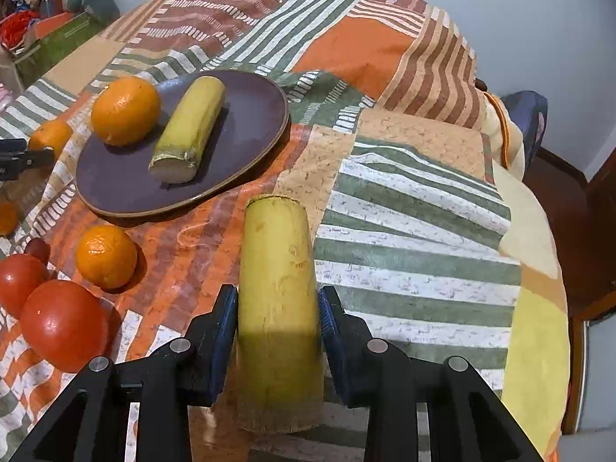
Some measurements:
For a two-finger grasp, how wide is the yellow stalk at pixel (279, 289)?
Best guess: 0.030 m.
